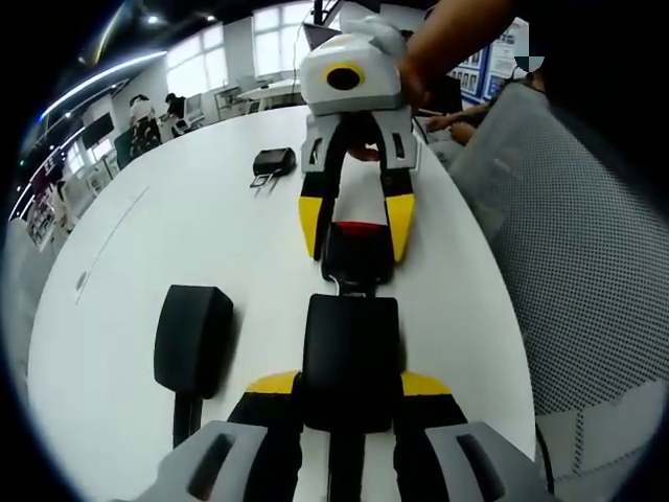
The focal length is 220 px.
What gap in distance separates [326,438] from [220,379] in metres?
0.08

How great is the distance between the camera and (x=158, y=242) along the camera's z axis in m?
0.19

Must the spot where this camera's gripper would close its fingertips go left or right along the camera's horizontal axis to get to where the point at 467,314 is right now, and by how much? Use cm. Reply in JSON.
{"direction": "right", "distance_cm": 8.6}

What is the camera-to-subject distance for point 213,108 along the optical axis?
10.094 ft

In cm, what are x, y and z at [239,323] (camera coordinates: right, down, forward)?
(-7.3, 3.9, 13.8)

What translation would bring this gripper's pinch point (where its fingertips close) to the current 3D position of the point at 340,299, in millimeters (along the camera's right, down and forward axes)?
(-6, -41, 1)

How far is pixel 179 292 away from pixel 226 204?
140 millimetres

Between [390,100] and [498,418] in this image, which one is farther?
[390,100]

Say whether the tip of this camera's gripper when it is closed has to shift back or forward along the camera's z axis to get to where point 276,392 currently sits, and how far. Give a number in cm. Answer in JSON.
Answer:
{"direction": "back", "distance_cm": 3.2}

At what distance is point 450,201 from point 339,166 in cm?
13.0

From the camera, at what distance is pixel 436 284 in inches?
6.16

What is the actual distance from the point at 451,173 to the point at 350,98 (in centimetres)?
21.1

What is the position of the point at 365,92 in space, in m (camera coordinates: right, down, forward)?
(0.016, -0.134, 0.131)

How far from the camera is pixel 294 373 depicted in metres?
0.10

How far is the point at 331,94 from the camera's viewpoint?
136 mm

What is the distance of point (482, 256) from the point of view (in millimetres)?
173

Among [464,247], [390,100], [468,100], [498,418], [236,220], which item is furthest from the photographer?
[468,100]

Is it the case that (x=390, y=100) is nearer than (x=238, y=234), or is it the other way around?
(x=390, y=100)

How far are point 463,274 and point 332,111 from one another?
177 mm

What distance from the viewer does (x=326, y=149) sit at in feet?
0.54

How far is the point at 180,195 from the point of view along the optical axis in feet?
0.82

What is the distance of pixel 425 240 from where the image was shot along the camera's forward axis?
18.4 centimetres

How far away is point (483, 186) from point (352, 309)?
22.7 cm

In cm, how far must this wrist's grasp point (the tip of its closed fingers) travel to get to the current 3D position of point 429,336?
5.6

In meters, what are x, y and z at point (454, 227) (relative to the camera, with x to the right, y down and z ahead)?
(0.106, -0.039, 0.195)

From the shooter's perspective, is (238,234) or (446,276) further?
(238,234)

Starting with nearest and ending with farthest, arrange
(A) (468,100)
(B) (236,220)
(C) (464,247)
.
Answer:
(C) (464,247)
(B) (236,220)
(A) (468,100)
